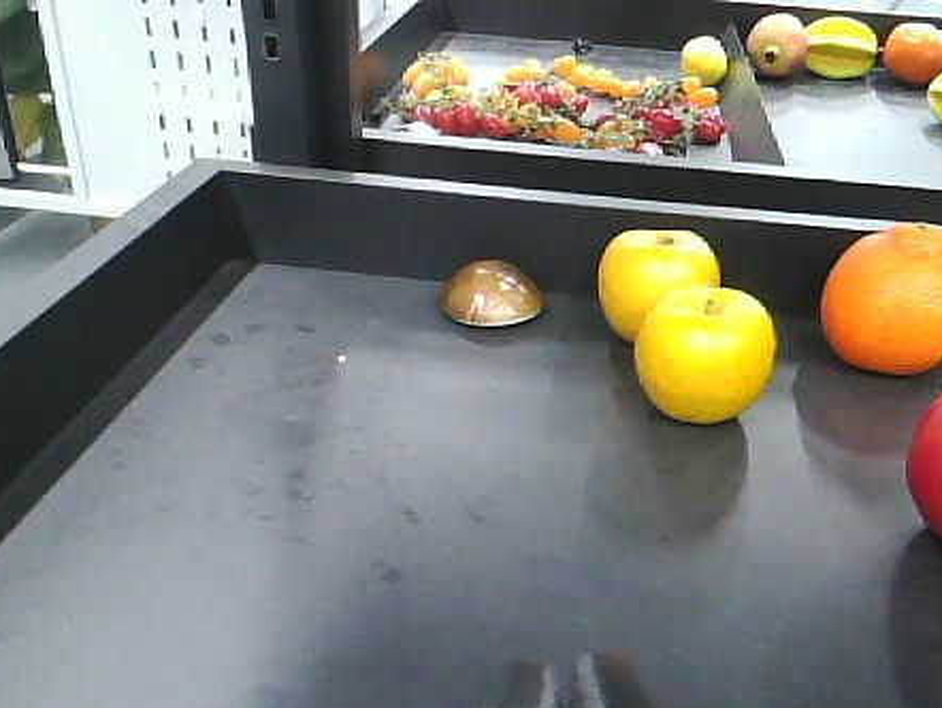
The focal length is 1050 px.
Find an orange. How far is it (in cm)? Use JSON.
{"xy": [898, 288], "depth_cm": 67.5}
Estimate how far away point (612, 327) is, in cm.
75.4
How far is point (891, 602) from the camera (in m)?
0.50
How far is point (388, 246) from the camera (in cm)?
79.2
